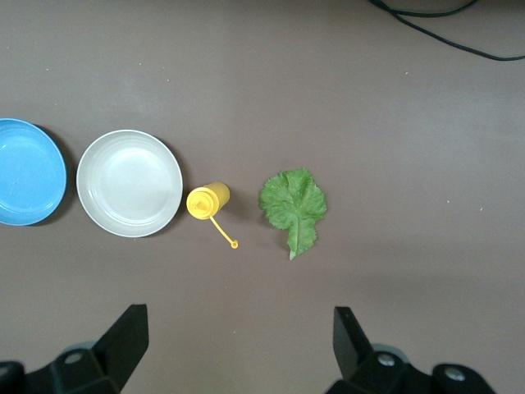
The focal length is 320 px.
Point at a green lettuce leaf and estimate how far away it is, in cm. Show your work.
Location: (292, 201)
Edges: (277, 174), (314, 239)
Apparent size = sqrt((314 - 277)**2 + (239 - 174)**2) = 75 px
Real size ~ 14.2 cm
Depth = focal length * real size / apparent size = 320 * 14.2 / 75 = 60.6 cm
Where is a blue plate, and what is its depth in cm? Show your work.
Location: (31, 160)
Edges: (33, 125), (33, 223)
Apparent size = 223 - 125 = 98 px
Real size ~ 18.4 cm
Depth = focal length * real size / apparent size = 320 * 18.4 / 98 = 60.1 cm
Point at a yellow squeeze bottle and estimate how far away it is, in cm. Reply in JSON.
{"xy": [205, 201], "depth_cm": 45.0}
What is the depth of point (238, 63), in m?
0.571
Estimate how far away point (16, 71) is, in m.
0.584
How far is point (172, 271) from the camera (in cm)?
62.6
